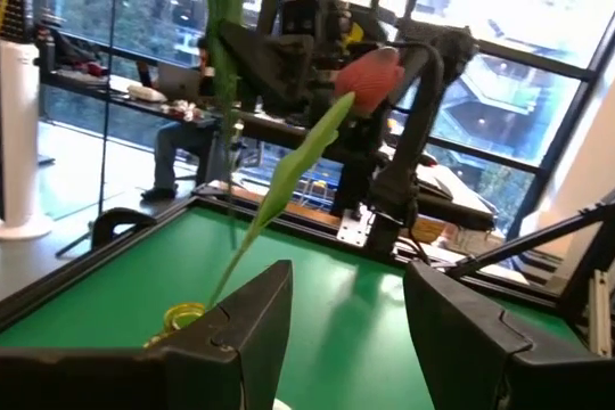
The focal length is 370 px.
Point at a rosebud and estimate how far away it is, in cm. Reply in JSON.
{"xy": [368, 75], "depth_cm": 28.8}
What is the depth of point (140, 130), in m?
3.287
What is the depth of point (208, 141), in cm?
229.3
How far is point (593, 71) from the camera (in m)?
3.032
